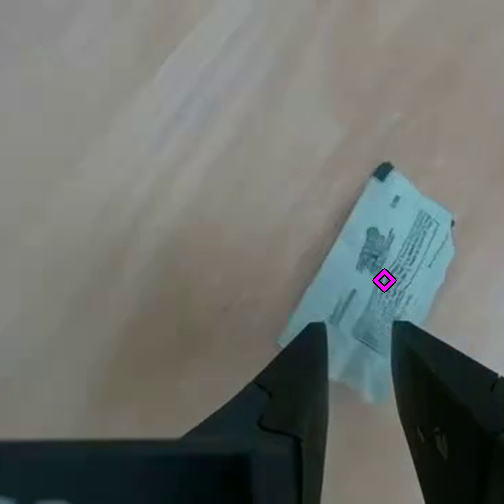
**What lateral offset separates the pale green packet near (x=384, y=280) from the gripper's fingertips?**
right by 1 centimeter

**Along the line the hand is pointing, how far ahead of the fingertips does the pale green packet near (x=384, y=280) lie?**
~2 centimeters

